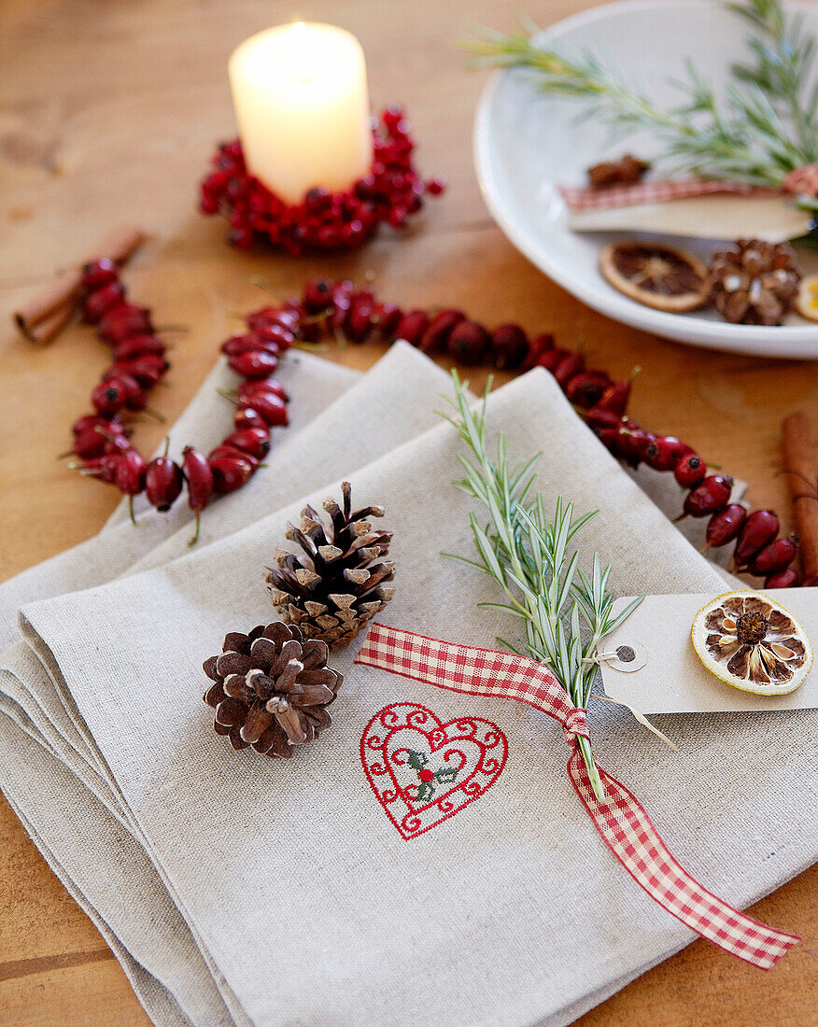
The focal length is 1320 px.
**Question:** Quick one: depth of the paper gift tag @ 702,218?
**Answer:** around 61.7 cm

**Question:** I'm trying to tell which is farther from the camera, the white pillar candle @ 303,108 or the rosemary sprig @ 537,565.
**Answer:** the white pillar candle

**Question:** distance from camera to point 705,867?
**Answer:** around 42.9 cm

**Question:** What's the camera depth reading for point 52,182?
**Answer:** around 70.8 cm

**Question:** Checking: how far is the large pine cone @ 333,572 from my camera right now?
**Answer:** around 46.1 cm

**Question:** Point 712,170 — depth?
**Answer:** around 63.7 cm

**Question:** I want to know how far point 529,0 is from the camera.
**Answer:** around 79.4 cm

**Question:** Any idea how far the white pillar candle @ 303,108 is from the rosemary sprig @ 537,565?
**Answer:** around 26.9 cm

